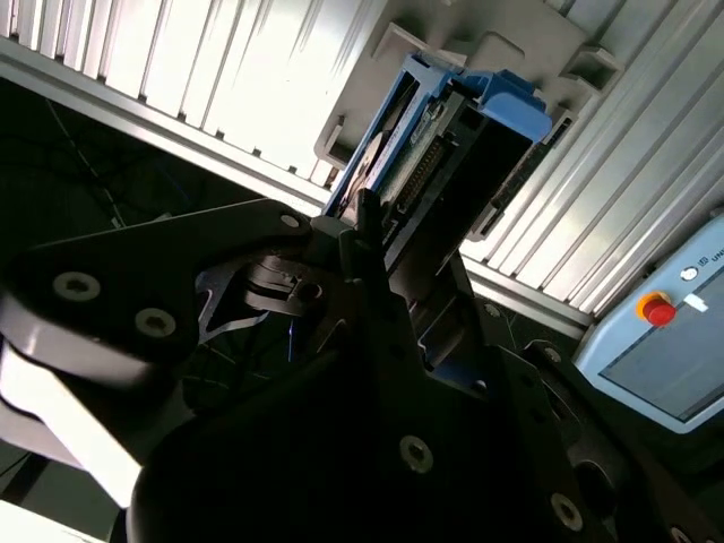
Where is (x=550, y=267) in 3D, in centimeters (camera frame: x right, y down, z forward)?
(22.1, -0.2, 51.9)

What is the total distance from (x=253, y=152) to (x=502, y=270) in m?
0.31

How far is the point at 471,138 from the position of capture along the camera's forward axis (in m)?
0.12

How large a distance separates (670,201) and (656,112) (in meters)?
0.10

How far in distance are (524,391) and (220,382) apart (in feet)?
5.65

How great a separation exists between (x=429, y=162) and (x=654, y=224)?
1.550 feet

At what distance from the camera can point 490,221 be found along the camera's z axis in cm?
45.7

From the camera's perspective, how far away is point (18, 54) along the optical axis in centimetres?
41.5

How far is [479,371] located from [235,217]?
0.07 metres

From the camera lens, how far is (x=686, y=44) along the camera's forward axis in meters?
0.41

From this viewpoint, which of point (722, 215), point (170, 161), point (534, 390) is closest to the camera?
point (534, 390)

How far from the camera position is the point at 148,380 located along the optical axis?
0.220 ft

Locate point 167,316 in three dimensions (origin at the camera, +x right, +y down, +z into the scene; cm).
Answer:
(-3.2, 0.8, 7.3)

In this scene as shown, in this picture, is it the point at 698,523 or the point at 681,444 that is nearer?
the point at 698,523

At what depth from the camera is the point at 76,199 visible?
137.5 centimetres

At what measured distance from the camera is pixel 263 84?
0.43 meters

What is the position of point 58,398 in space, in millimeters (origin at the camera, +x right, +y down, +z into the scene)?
(-46, 20, 68)

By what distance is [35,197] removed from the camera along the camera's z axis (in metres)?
1.37

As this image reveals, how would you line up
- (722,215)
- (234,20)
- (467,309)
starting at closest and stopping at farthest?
(467,309) → (234,20) → (722,215)

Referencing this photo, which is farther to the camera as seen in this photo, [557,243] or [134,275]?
[557,243]

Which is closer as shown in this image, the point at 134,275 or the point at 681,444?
the point at 134,275

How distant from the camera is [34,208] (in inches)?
54.68

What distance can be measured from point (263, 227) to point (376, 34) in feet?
1.18
